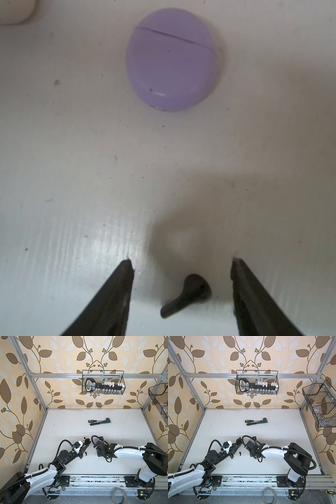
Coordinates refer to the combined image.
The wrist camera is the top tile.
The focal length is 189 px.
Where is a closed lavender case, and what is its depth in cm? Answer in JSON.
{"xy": [169, 58], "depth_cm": 9.5}
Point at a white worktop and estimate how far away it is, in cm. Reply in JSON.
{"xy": [313, 146], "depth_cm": 11.1}
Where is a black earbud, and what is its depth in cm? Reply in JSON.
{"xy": [186, 293], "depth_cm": 10.5}
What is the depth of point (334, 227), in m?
0.110
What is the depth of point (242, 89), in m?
0.113
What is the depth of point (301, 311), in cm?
11.0
